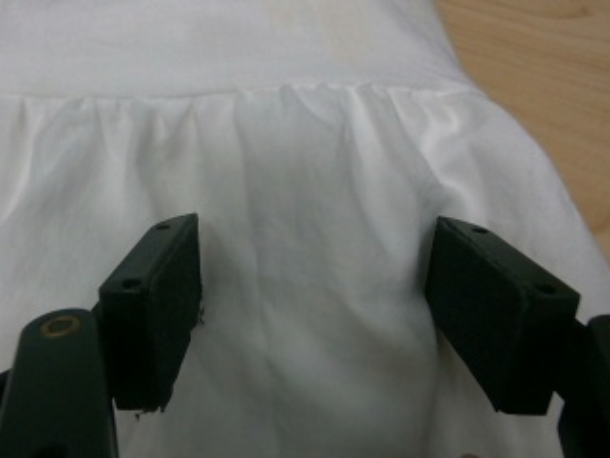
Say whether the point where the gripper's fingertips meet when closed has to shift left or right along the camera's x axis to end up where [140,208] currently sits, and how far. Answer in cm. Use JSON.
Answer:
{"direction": "left", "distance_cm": 4.3}

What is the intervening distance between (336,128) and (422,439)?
8.2 centimetres

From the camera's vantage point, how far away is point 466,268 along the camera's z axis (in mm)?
86

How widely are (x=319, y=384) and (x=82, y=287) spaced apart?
0.193ft

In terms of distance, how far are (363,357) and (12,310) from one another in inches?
3.16

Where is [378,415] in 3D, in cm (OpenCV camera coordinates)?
(1.5, 3.9, 8.8)

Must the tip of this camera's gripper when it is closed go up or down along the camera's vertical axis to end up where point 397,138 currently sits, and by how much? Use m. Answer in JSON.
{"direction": "up", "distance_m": 0.033}

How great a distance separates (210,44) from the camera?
0.479ft

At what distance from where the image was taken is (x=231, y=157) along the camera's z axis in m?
0.116

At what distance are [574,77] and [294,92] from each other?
11.1 centimetres

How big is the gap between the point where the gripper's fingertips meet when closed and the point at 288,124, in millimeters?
38

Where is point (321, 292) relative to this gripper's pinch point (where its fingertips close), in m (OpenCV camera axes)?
(0.003, 0.008, -0.016)

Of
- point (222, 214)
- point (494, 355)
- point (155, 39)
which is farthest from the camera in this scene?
point (155, 39)

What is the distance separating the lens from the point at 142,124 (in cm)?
12.3

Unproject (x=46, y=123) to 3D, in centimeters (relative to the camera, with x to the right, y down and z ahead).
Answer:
(-7.9, -3.2, 12.0)

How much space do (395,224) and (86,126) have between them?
3.71 inches

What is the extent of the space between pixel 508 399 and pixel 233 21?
0.147 m

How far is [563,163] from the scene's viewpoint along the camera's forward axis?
14.5 centimetres

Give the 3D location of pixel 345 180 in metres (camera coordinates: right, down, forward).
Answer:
(0.011, -0.013, 0.111)

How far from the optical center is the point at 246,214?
0.107 metres

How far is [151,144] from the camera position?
0.119 m

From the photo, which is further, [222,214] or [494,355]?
[222,214]

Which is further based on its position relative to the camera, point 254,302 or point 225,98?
point 225,98

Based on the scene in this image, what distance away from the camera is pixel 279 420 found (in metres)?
0.087

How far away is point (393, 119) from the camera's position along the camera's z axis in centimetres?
12.7

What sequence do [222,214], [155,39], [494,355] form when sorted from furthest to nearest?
[155,39] → [222,214] → [494,355]

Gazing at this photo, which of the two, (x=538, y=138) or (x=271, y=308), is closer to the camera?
(x=271, y=308)
